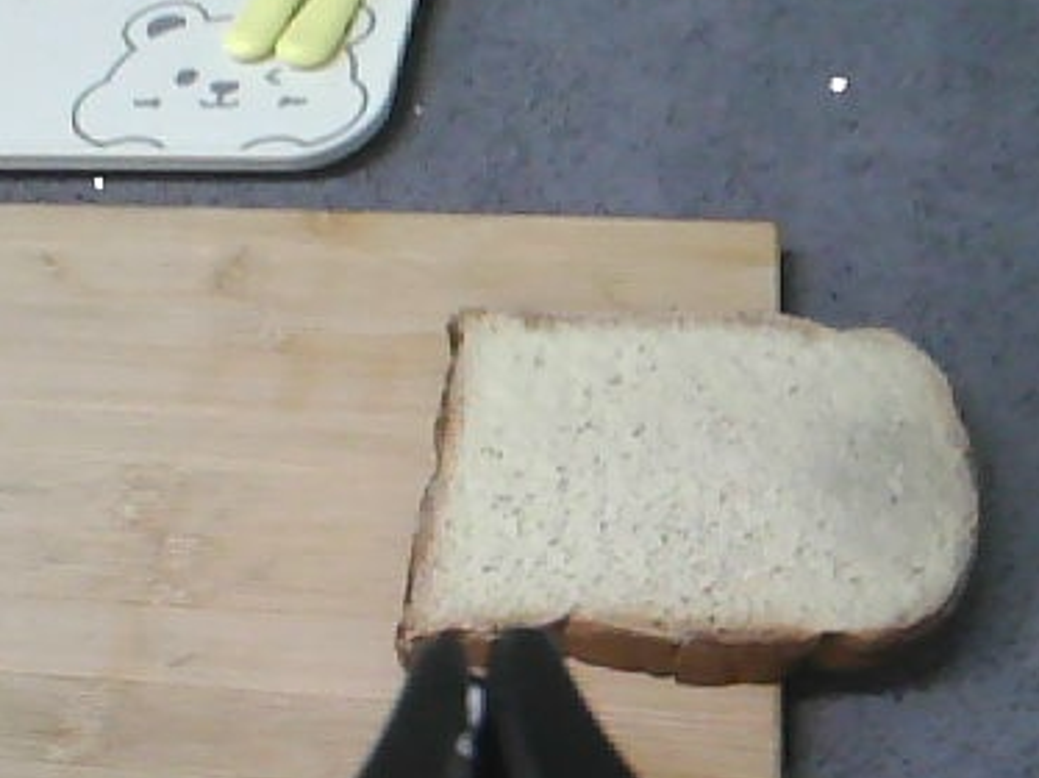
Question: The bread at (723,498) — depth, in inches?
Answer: 13.5in

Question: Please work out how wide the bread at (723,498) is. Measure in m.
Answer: 0.137m

